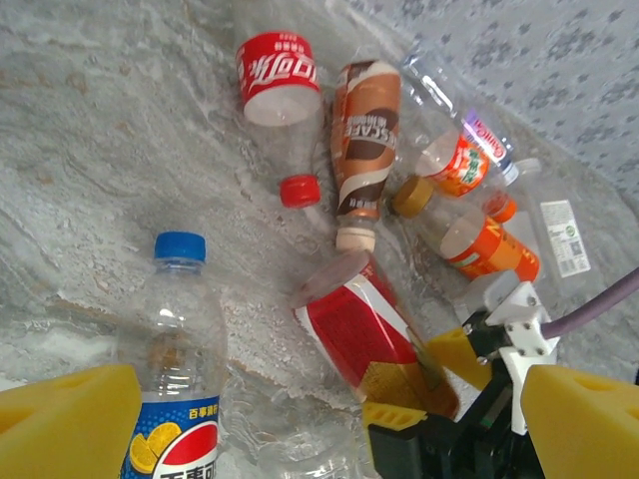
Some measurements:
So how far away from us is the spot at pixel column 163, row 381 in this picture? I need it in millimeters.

206

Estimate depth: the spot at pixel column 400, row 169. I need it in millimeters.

392

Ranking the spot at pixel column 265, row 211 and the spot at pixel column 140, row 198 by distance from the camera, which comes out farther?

spot at pixel column 265, row 211

